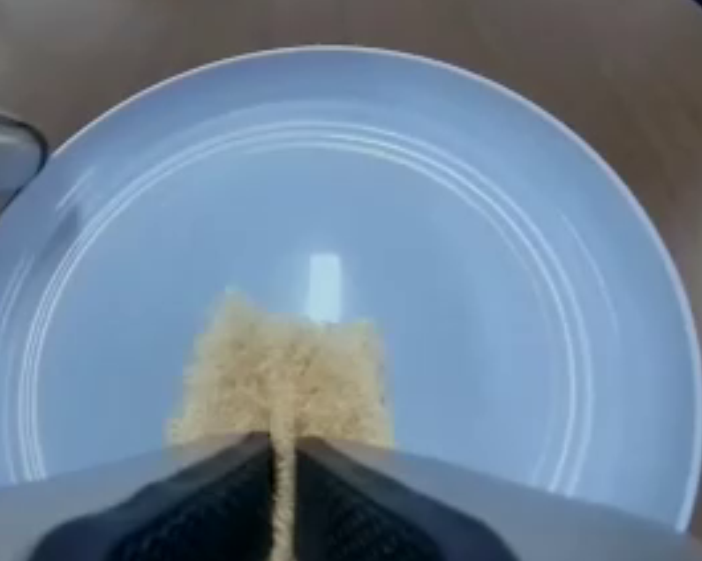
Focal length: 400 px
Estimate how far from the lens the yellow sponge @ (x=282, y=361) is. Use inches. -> Roughly 4.8 in from the viewpoint.
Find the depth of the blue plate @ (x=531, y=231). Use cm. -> Approximately 14.6 cm.
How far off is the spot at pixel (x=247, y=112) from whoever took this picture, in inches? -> Its depth is about 6.9 in.
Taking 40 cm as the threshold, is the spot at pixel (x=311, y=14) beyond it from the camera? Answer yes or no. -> no
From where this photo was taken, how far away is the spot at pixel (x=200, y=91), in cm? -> Approximately 16.5 cm.
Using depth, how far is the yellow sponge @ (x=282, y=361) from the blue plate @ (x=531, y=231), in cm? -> Around 10.0 cm.
